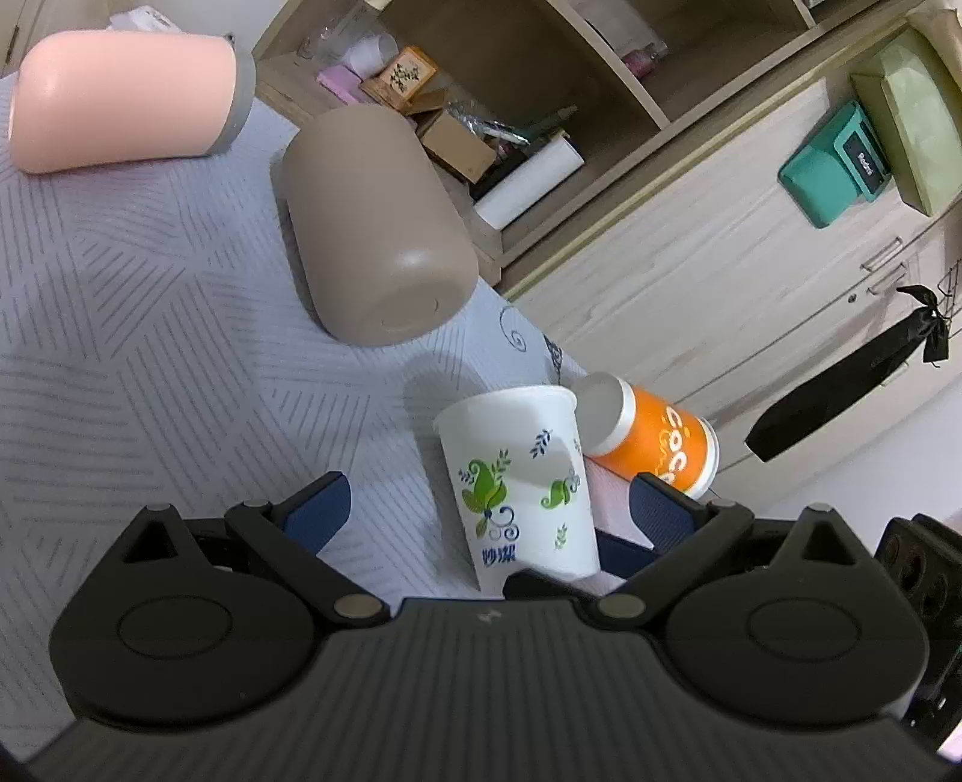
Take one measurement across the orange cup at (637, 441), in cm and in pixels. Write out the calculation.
Physical size ≈ 6.3 cm
Edge pixels: (621, 476), (659, 398)
Size in the image = √((659 - 621)² + (476 - 398)²) = 87 px
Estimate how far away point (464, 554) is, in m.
0.18
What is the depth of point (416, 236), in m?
0.16
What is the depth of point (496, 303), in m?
0.33
